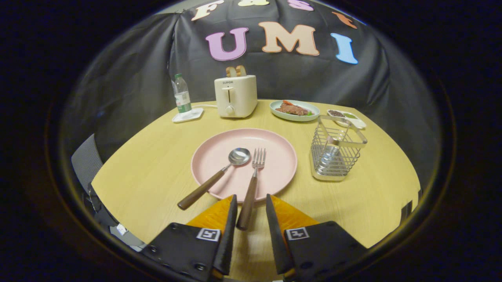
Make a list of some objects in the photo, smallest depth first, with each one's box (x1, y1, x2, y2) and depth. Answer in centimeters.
pink plate: [191, 128, 297, 202]; 24.2 cm
fork with brown handle: [236, 148, 266, 231]; 26.3 cm
spoon with brown handle: [177, 148, 250, 210]; 26.5 cm
white divided dish: [327, 110, 367, 129]; 39.5 cm
white toaster: [215, 75, 257, 118]; 39.6 cm
cooked meat: [276, 103, 308, 116]; 41.0 cm
green plastic bottle: [172, 73, 192, 115]; 41.4 cm
light green plate: [270, 100, 320, 122]; 47.7 cm
white coaster: [172, 108, 204, 123]; 53.8 cm

